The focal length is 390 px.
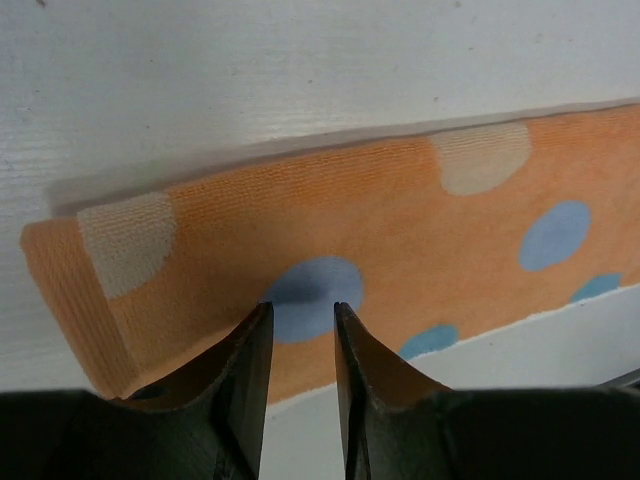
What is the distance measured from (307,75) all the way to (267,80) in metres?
0.013

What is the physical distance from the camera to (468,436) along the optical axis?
3.2 cm

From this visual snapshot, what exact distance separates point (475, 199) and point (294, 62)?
0.314 feet

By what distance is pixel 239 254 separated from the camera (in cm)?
13.4

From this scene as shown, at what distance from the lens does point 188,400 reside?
65mm

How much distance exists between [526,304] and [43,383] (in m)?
0.237

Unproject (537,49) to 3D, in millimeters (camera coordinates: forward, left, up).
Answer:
(148, -81, 74)

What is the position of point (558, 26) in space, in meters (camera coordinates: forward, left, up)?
(0.146, -0.088, 0.082)

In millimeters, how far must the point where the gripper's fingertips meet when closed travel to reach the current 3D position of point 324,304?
15

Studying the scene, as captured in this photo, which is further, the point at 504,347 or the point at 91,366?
the point at 504,347

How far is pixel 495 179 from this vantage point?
165 millimetres

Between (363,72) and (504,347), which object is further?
(504,347)

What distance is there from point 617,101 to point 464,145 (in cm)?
9.1

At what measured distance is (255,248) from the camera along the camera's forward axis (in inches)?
5.34

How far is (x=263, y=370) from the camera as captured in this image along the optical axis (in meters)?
0.118

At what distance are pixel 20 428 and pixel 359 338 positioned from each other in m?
0.082

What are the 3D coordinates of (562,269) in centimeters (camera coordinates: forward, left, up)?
(22.3, -13.6, -1.5)

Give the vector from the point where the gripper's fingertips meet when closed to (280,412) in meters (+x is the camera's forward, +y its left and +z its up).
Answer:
(0.052, 0.016, -0.063)

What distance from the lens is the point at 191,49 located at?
4.14 inches

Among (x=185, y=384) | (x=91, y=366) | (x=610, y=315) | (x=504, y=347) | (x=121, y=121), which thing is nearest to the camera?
(x=185, y=384)

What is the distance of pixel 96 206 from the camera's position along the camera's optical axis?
0.112 m

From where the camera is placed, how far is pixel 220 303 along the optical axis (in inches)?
5.52

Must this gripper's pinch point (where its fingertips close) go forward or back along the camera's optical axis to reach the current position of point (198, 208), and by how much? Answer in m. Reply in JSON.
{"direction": "back", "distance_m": 0.027}

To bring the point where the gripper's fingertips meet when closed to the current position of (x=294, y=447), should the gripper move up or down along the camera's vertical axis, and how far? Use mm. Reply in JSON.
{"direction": "down", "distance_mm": 93}

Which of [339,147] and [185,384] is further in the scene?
[339,147]

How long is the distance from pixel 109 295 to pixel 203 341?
3.8cm

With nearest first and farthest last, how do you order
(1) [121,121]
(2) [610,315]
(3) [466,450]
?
(3) [466,450] < (1) [121,121] < (2) [610,315]
